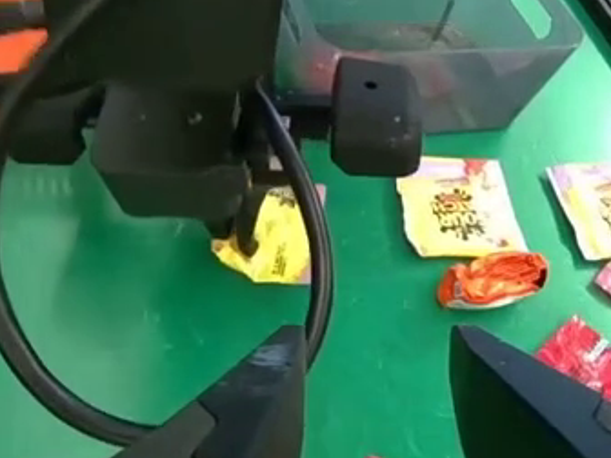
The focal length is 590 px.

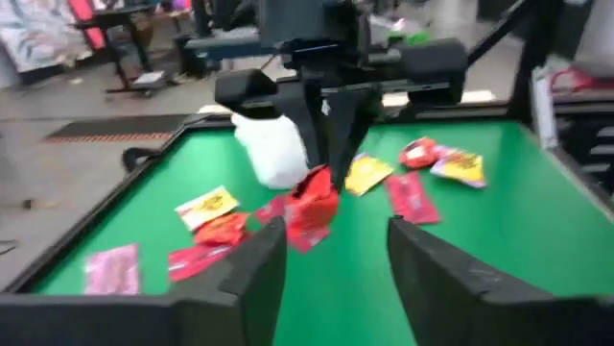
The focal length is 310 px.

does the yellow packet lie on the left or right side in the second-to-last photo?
right
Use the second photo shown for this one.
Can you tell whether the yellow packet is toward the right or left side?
left
